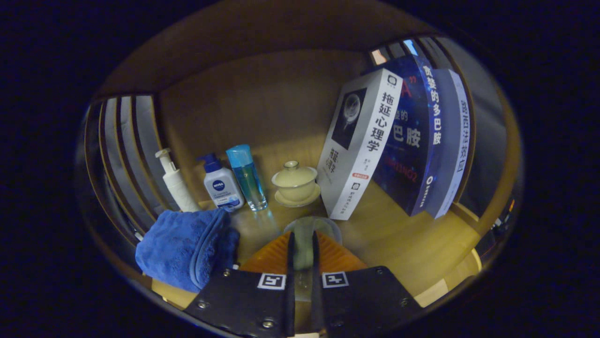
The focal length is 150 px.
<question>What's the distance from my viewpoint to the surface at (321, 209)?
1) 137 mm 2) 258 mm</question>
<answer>2) 258 mm</answer>
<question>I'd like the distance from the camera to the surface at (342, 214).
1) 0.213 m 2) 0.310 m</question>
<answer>1) 0.213 m</answer>
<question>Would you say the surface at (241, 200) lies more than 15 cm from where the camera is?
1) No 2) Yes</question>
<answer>2) Yes</answer>
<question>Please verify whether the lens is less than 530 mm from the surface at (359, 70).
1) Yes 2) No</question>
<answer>1) Yes</answer>
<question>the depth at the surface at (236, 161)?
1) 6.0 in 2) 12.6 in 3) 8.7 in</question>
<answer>3) 8.7 in</answer>
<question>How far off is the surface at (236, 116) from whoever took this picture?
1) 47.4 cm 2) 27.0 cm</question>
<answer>2) 27.0 cm</answer>
